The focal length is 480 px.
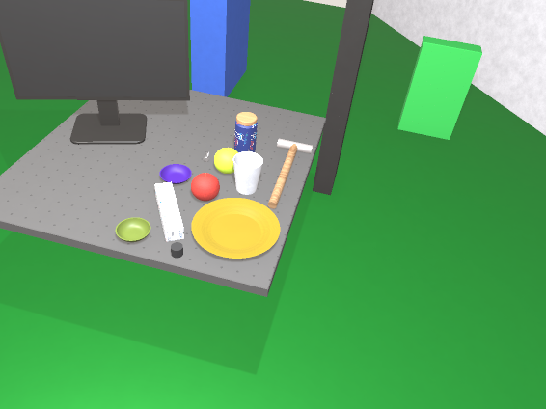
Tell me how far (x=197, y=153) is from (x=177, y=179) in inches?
5.70

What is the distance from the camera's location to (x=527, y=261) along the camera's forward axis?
2.45 metres

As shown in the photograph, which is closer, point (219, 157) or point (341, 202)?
point (219, 157)

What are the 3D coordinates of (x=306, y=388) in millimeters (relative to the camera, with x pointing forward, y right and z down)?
(1818, 126, 693)

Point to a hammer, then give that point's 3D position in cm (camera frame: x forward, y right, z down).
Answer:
(286, 167), at (142.0, 4.1, -10.9)

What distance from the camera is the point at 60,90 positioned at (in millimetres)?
1420

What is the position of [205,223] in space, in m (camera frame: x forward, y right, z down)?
(1.232, -0.171, 0.048)

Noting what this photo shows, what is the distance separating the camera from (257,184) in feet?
4.41

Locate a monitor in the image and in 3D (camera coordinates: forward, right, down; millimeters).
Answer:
(95, 54), at (1366, -503, -424)

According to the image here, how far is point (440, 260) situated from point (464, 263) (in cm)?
12.1

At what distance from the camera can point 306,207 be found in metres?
2.62

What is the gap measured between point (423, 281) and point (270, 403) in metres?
0.96

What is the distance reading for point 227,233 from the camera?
1217 millimetres

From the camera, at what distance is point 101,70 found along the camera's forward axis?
1.40m

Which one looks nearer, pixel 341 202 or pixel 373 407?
pixel 373 407

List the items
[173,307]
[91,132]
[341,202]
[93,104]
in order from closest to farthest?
[91,132] → [93,104] → [173,307] → [341,202]

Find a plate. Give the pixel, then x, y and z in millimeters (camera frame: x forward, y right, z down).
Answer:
(235,228), at (1236, -95, 60)

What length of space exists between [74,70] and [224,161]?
505 mm

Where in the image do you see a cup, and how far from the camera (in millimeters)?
(247,176), 1294 millimeters

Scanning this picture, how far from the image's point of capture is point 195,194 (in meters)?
1.28

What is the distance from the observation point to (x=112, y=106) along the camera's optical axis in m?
1.49
